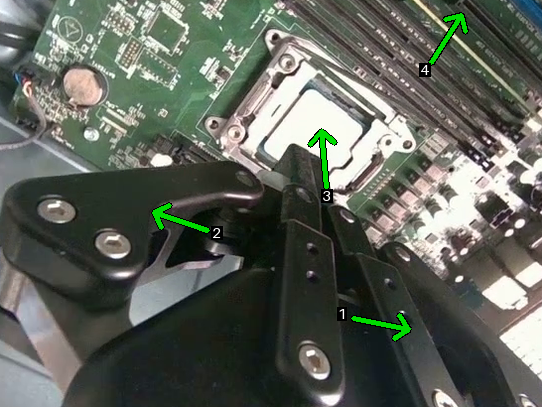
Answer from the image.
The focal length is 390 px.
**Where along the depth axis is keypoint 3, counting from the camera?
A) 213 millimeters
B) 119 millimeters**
A

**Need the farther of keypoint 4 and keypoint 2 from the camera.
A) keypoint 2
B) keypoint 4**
B

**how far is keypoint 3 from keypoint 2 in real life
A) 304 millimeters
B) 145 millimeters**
B

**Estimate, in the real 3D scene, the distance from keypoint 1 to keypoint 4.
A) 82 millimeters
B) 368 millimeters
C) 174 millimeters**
C

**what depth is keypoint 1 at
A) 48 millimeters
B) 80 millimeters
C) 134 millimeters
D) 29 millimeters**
B

